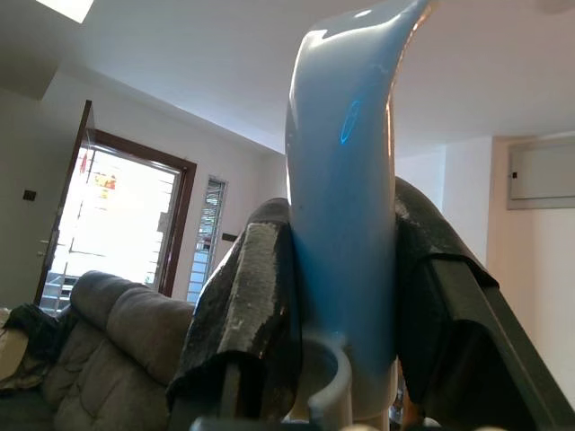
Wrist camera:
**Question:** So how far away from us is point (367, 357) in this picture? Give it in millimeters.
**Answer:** 70 mm

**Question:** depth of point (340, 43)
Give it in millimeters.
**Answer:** 68 mm

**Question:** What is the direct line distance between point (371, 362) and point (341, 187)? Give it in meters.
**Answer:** 0.034 m

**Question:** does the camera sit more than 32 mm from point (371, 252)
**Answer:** Yep

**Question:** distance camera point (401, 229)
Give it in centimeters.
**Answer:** 7.0 cm

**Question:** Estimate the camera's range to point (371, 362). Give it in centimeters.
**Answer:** 7.0 cm

